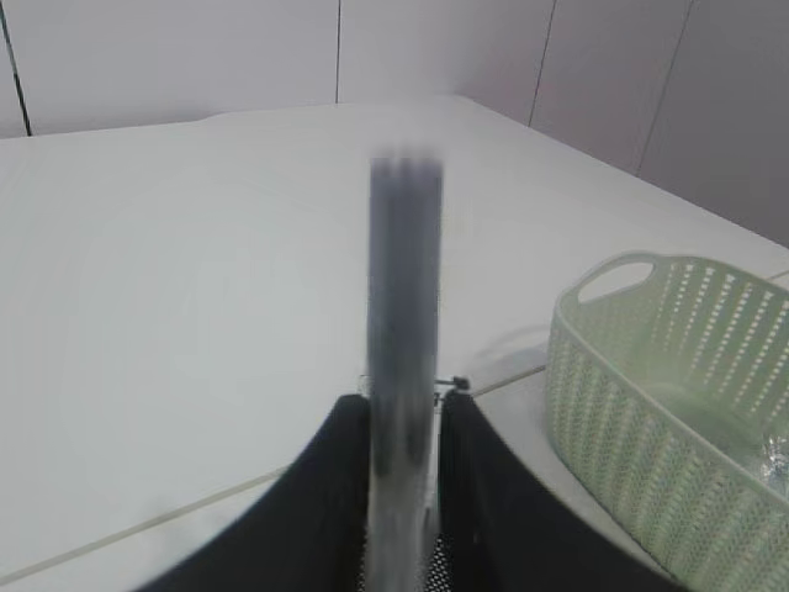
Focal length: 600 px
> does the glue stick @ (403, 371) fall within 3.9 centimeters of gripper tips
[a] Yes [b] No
a
